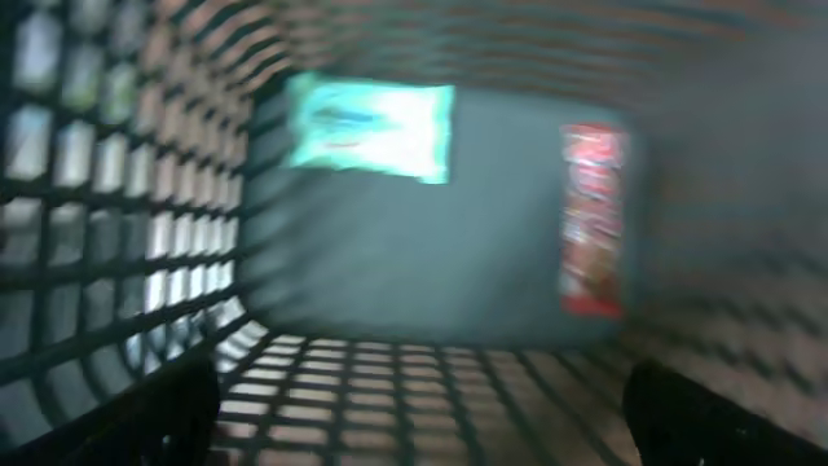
> The red packet seen at (590, 286), left or right of the fingertips, and how much? Tell me briefly.
0.162 m to the right to line up with the red packet seen at (590, 286).
> Measured only along the gripper's pointing direction, how far away from the fingertips is the red packet seen at (590, 286)? Tell me briefly.
0.259 m or so.
